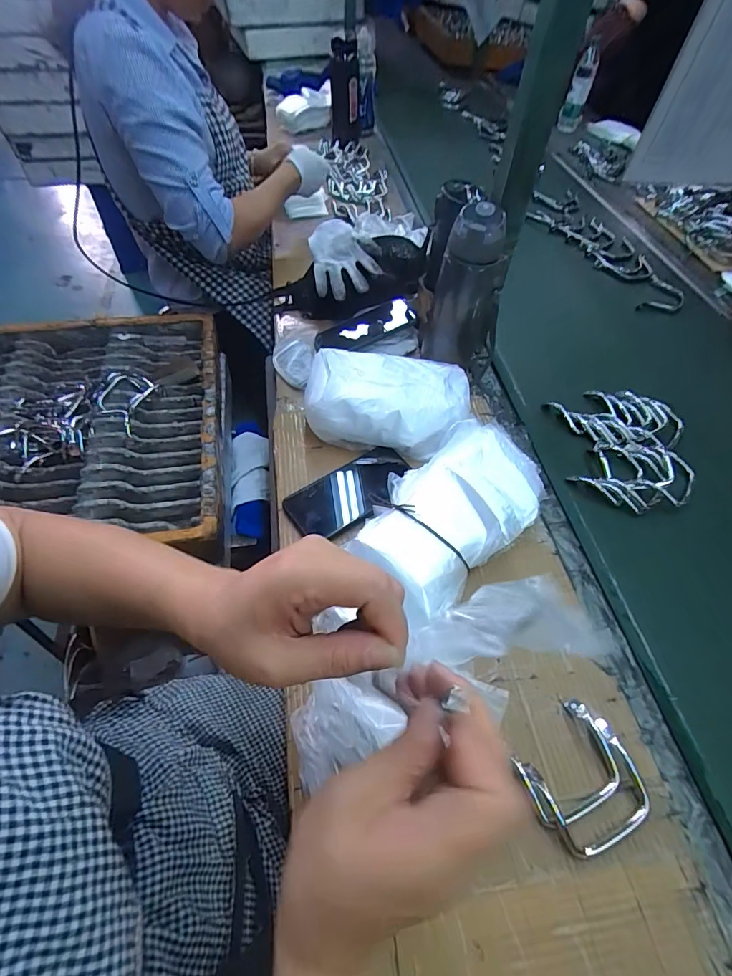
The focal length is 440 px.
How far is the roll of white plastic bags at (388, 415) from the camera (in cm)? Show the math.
Opposite edges: (305, 386), (470, 417)
Physical size ≈ 22.8 cm
Apparent size = sqrt((470 - 305)^2 + (417 - 386)^2) = 168 px
Depth = focal length * physical size / apparent size = 440 * 22.8 / 168 = 59.7 cm
